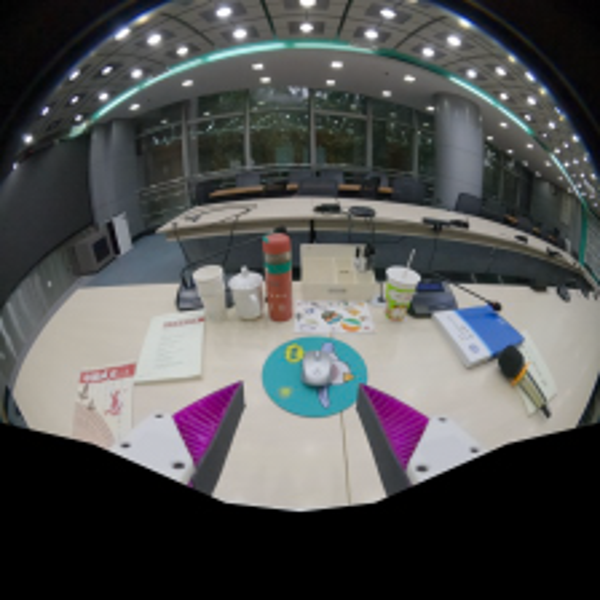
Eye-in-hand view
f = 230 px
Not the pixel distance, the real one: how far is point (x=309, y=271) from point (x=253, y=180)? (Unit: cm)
That's roughly 393.2 cm.

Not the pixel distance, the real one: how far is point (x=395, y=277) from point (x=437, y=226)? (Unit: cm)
That's roughly 143.2 cm.

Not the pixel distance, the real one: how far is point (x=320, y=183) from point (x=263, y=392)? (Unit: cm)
That's roughly 251.2 cm.

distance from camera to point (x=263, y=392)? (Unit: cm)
Estimated at 43.5 cm.

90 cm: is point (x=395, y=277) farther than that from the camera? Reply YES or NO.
NO.

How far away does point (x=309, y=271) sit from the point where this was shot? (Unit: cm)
70.9 cm, roughly.

